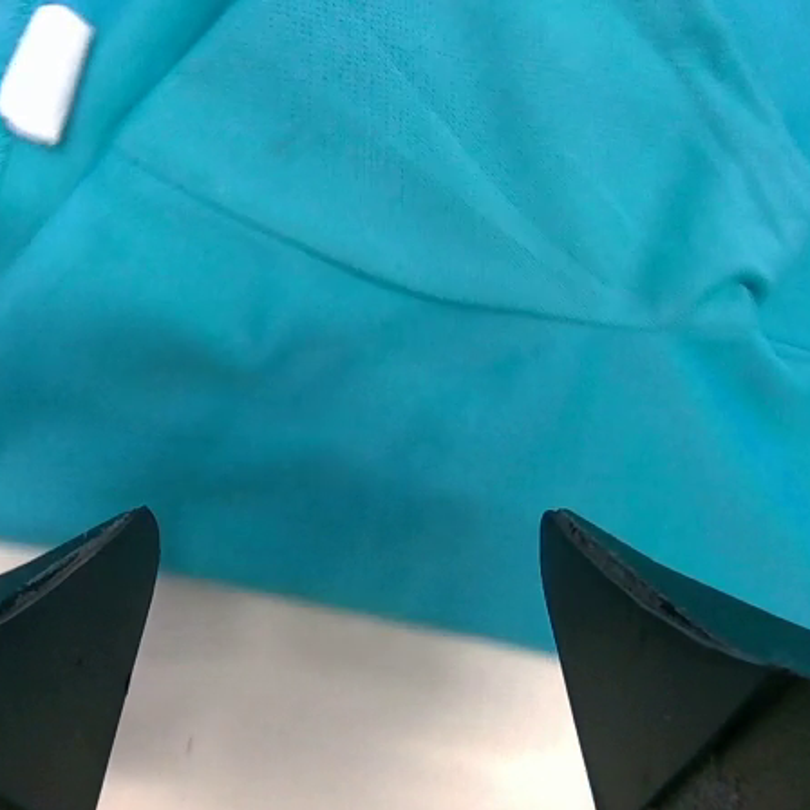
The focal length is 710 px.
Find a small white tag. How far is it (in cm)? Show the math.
Location: (38, 85)
Opposite edges: (12, 61), (77, 83)
Apparent size = √((77 − 12)² + (83 − 61)²) = 69 px
Physical size ≈ 1.4 cm
Distance = focal length × physical size ÷ apparent size = 710 × 1.4 ÷ 69 = 14.4 cm
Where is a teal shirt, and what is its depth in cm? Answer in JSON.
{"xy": [355, 288], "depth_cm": 17.9}
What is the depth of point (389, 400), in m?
0.185
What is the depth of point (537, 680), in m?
0.215
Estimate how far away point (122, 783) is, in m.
0.194
